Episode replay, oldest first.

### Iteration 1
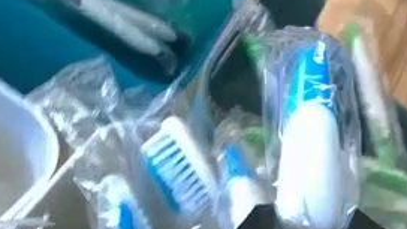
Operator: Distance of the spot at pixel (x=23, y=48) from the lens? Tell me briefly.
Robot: 19.6 centimetres from the camera.
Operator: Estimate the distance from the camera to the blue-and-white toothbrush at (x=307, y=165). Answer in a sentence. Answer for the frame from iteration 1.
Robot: The camera is 9.3 centimetres from the blue-and-white toothbrush at (x=307, y=165).

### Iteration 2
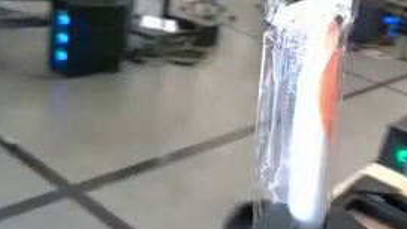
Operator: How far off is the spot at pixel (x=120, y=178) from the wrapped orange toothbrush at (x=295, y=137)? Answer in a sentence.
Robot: They're about 230.6 centimetres apart.
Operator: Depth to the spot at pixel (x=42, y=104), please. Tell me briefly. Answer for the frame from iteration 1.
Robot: 13.7 centimetres or so.
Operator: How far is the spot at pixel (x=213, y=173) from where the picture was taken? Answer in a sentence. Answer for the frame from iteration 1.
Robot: Its depth is about 15.3 centimetres.
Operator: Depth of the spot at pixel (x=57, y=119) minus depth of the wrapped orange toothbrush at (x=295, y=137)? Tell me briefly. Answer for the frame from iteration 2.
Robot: 273.7 centimetres.
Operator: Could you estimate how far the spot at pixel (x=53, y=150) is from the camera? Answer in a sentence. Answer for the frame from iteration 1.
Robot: It's 14.1 centimetres away.
